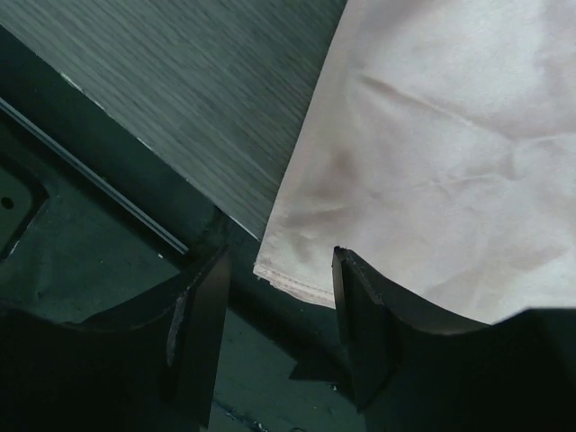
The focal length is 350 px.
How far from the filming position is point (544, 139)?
0.155 meters

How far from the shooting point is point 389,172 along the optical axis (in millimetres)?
165

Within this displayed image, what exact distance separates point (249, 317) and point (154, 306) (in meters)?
0.126

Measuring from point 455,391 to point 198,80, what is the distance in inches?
5.90

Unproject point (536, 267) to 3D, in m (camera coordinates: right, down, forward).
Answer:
(0.125, 0.026, 0.177)

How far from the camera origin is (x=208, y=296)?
0.109 meters

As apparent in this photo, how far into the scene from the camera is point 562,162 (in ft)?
0.517

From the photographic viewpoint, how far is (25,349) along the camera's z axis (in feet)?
0.132

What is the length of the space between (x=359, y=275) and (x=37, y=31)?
0.560 ft

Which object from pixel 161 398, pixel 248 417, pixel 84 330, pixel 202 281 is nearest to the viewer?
pixel 84 330

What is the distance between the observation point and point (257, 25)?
5.77 inches

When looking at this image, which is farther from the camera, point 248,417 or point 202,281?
point 248,417

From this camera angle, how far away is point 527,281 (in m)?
0.180

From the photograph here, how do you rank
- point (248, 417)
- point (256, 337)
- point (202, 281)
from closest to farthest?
1. point (202, 281)
2. point (256, 337)
3. point (248, 417)

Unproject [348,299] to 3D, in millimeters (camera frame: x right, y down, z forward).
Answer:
(21, 30, 127)

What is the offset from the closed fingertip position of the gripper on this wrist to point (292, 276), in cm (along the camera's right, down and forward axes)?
(0.4, 1.4, 3.7)

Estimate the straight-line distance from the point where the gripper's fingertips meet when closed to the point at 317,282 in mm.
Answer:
45

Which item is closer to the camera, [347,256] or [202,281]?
[202,281]

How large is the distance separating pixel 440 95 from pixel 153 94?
5.01 inches

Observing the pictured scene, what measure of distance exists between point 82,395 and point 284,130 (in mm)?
131

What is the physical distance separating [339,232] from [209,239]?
0.072 metres

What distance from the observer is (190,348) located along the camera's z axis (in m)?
0.091

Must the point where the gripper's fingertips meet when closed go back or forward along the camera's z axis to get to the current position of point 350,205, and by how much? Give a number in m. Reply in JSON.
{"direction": "forward", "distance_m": 0.022}

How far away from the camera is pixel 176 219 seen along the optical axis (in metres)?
0.191

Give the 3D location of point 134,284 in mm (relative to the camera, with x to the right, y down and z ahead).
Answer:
(-86, 38, 194)

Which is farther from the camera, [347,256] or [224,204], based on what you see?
[224,204]

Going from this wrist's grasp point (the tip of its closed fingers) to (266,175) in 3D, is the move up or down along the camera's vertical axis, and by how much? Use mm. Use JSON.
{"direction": "up", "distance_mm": 37}
